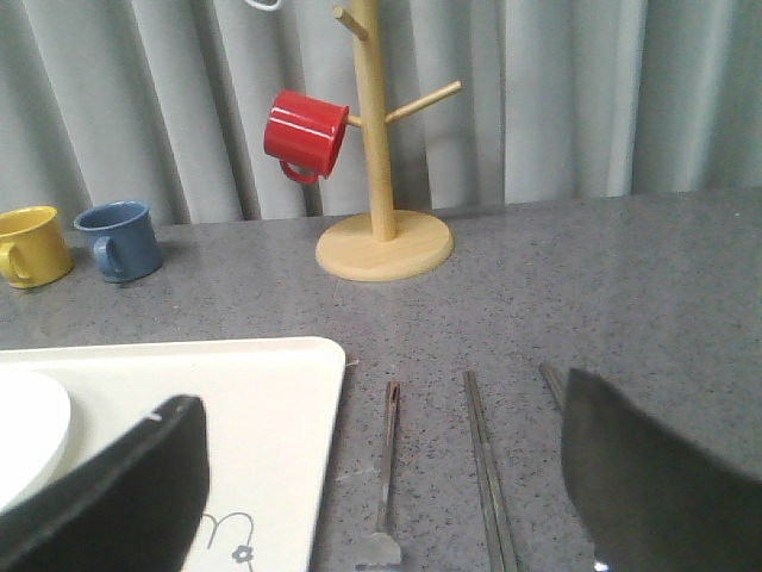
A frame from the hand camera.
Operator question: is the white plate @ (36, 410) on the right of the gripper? No
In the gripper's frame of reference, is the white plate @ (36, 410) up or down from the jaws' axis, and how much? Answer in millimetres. 178 millimetres down
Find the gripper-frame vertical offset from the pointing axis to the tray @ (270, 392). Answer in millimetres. 168 millimetres down
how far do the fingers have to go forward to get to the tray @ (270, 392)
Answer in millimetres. 283 millimetres
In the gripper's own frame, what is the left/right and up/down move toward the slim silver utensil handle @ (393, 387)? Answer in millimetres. 7 millimetres to the right; 160 millimetres down
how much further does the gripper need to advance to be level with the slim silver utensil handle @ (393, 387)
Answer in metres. 0.276 metres
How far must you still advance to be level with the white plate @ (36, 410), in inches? 10.8 inches
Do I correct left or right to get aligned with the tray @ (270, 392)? Left
